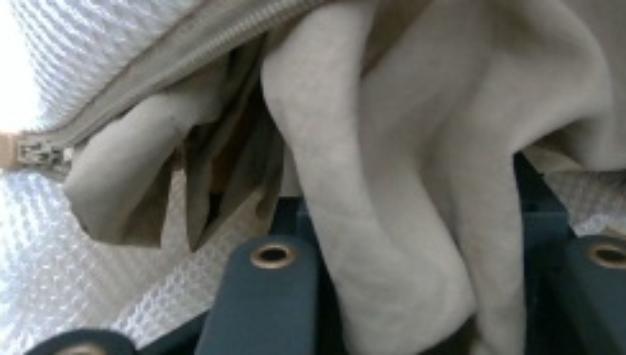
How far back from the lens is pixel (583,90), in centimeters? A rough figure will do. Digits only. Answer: 7
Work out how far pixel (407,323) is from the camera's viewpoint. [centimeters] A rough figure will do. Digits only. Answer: 7
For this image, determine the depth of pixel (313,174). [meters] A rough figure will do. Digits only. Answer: 0.07
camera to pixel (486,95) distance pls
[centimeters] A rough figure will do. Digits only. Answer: 8
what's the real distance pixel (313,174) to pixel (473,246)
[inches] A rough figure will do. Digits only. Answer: 1
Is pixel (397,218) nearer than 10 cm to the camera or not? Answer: yep
